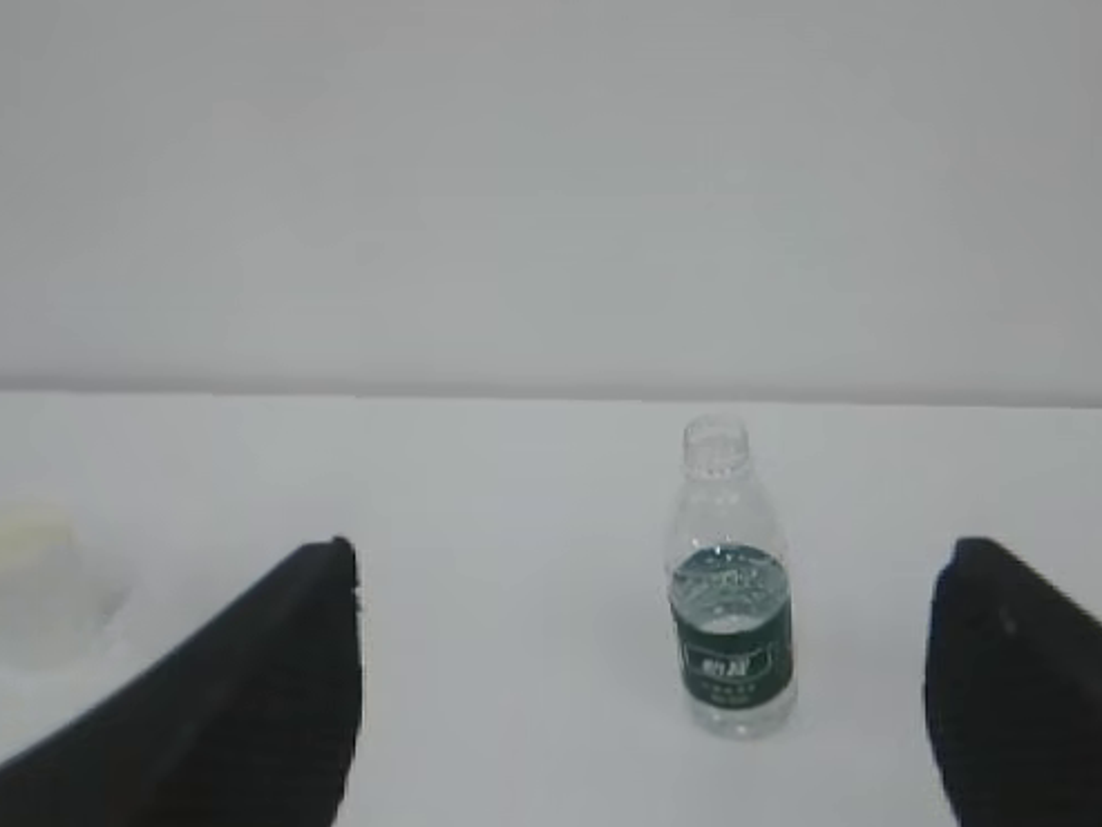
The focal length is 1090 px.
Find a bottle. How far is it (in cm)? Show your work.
Location: (727, 584)
Endpoints: (670, 582), (786, 571)
Apparent size = sqrt((786 - 670)^2 + (582 - 571)^2) = 117 px
True size: about 5.5 cm
Distance = focal length * true size / apparent size = 1090 * 5.5 / 117 = 51.2 cm
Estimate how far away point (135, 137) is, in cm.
74.3
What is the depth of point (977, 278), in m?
0.721
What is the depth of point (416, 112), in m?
0.704
